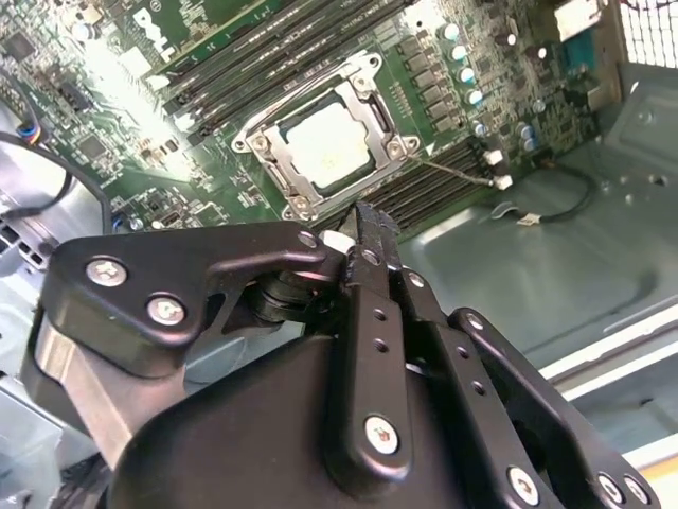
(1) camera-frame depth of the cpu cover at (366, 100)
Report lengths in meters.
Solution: 0.25 meters
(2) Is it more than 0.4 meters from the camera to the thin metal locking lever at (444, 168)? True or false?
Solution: False
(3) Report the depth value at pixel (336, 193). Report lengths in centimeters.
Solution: 28 centimeters
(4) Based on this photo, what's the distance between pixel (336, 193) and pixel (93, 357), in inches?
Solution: 9 inches
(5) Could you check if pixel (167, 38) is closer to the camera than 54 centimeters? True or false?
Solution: True
